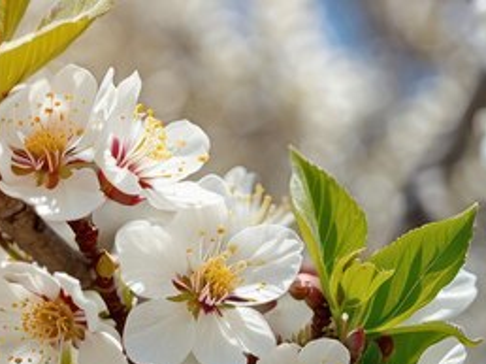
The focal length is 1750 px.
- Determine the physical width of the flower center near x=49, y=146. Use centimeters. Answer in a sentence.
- I'd say 1.3cm.
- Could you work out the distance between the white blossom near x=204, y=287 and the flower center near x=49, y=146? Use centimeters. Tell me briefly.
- Close to 3.3cm.
